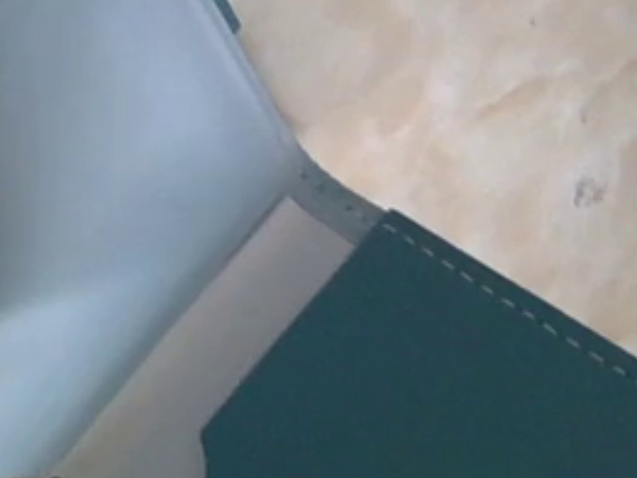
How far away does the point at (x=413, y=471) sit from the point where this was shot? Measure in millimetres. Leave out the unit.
124

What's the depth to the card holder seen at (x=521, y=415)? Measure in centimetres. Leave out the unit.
12.8

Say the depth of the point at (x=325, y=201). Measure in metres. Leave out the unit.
0.144

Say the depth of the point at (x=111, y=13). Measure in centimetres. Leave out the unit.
9.2

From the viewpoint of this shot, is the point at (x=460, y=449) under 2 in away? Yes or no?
no

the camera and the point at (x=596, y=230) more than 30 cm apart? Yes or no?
no

